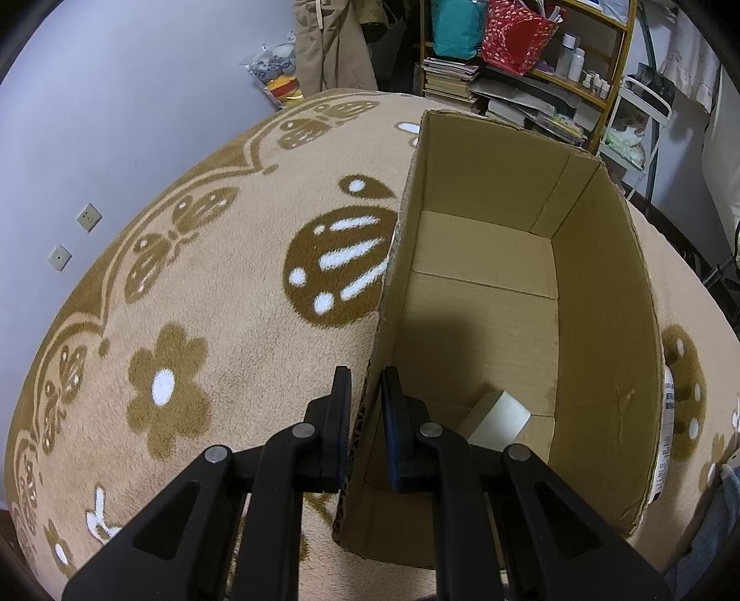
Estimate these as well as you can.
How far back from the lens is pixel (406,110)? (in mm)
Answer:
367 millimetres
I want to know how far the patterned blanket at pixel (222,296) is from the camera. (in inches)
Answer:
9.2 inches
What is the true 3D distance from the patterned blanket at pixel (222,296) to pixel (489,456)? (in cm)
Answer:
23.7 centimetres
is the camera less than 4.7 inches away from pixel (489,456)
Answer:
Yep
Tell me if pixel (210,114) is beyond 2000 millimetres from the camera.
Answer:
Nope
